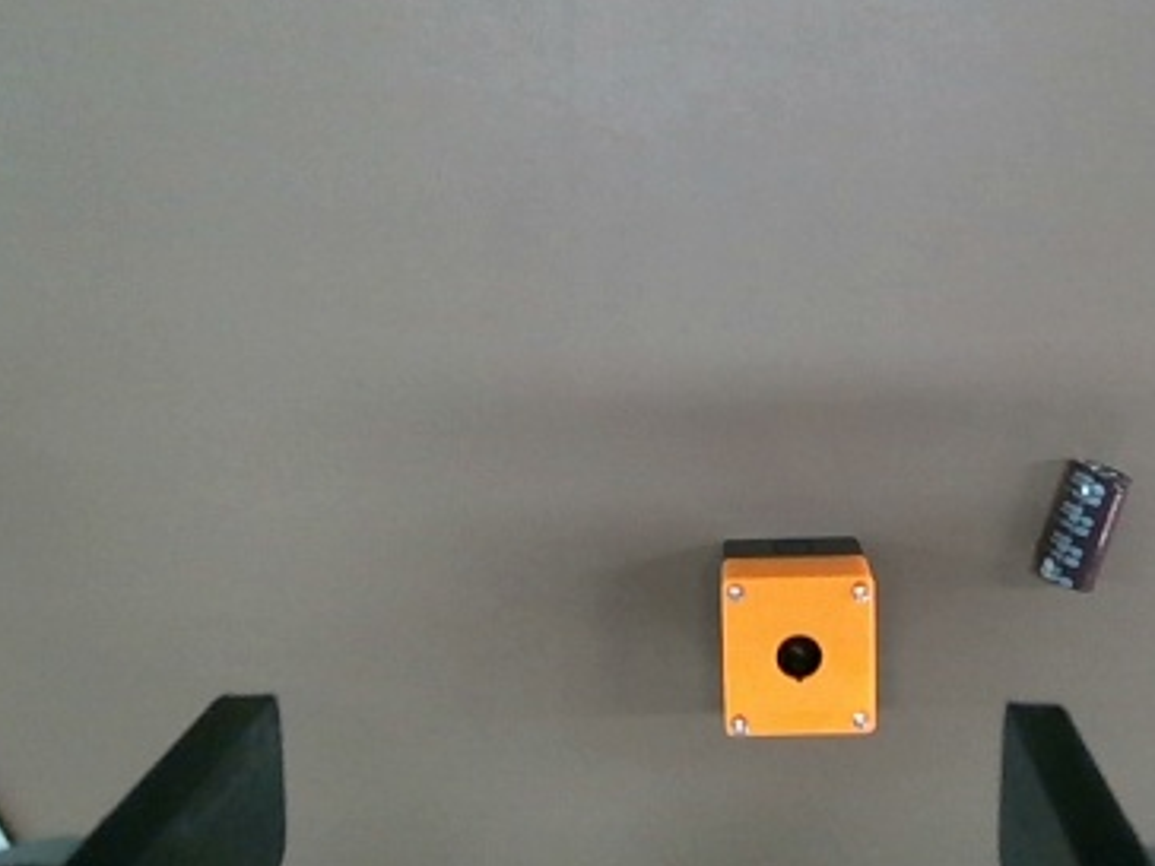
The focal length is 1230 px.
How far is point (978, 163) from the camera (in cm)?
61.9
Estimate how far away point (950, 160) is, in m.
0.618
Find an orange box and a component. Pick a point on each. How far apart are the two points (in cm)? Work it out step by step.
Orange box: at (801, 597), depth ≈ 58.2 cm
Component: at (1089, 490), depth ≈ 61.6 cm
Offset across the image ≈ 15.4 cm
Depth offset = 61.6 − 58.2 = 3.4 cm
Distance = √(offset across the image² + depth offset²) = √(15.4² + 3.4²) = 15.8 cm
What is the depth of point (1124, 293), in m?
0.626
